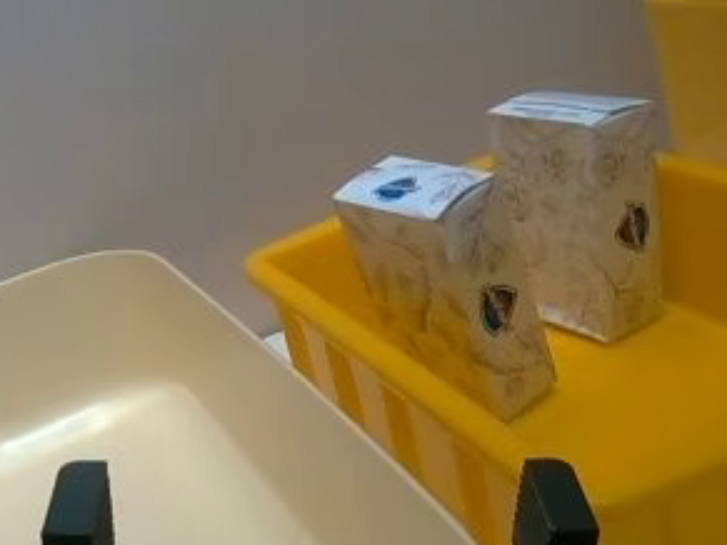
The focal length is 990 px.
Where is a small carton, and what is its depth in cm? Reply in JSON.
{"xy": [425, 226], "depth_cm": 35.0}
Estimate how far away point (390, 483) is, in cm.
26.0
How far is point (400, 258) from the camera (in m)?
0.373
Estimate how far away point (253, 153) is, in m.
0.500
